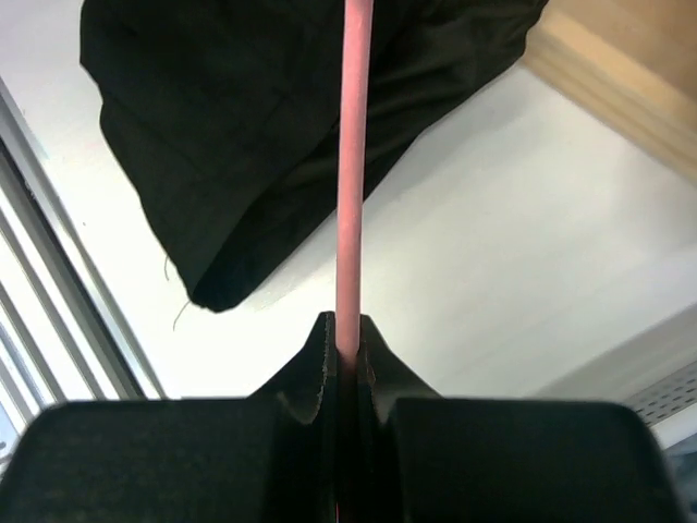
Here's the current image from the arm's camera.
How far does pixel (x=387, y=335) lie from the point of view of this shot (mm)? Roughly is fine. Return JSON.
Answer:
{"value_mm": 343}
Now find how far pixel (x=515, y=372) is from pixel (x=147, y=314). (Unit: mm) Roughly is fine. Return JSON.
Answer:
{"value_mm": 303}
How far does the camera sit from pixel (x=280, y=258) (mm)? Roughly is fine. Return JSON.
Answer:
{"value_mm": 299}
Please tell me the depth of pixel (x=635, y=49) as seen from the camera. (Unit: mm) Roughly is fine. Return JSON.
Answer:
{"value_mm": 326}
